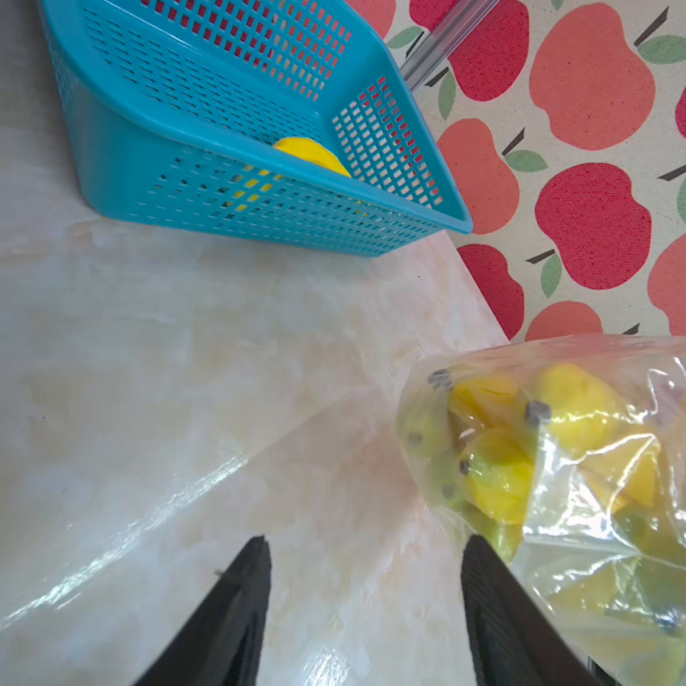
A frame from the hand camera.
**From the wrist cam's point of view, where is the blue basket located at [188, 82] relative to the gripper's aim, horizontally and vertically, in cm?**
Left 15.1 cm; up 12.1 cm.

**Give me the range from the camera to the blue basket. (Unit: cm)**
32.1 cm.

